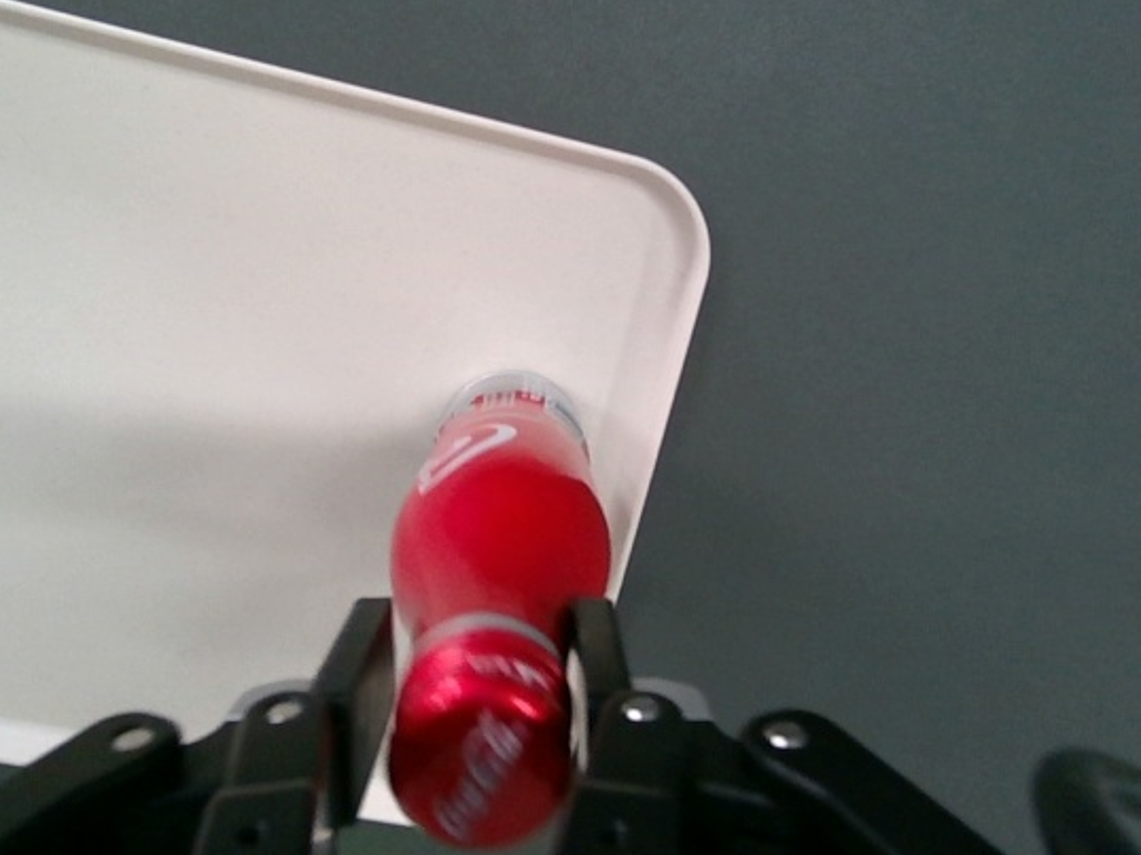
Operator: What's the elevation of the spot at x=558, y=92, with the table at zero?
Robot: 0 centimetres
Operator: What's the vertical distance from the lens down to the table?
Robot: 28 centimetres
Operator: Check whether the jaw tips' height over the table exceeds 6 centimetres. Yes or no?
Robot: yes
